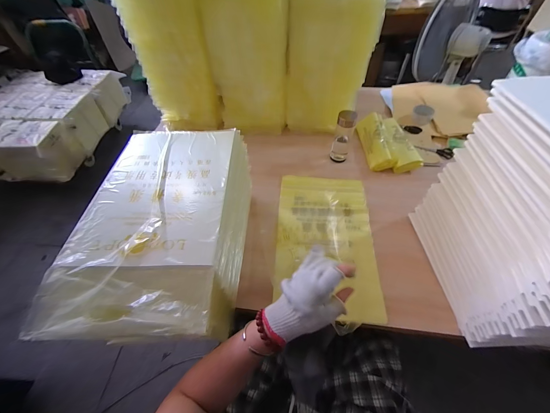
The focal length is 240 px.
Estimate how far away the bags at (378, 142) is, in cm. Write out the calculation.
Opposite edges: (366, 116), (383, 170)
Actual size: about 23.3 cm
Apparent size = sqrt((383 - 366)^2 + (170 - 116)^2) = 57 px
Distance from the camera = focal length * actual size / apparent size = 240 * 23.3 / 57 = 98.1 cm
